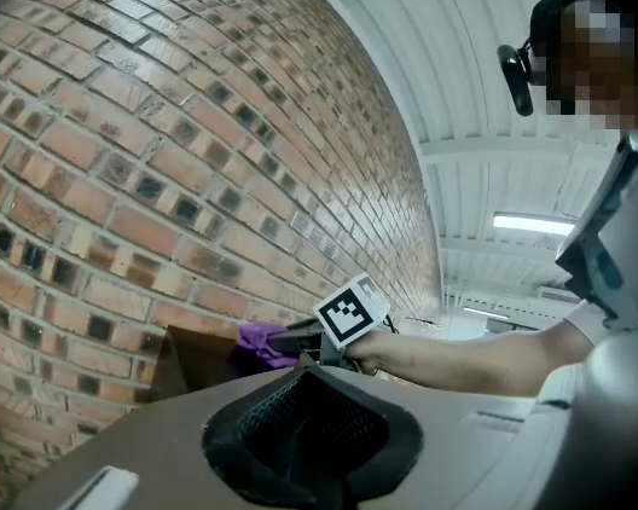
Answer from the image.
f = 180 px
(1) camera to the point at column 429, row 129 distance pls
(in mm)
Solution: ~1399 mm
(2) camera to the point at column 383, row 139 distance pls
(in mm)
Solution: ~811 mm
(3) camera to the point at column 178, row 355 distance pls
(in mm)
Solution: ~165 mm
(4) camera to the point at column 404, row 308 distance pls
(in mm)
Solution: ~1302 mm
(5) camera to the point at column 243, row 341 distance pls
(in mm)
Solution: ~303 mm
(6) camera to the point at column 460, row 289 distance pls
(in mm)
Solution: ~3623 mm
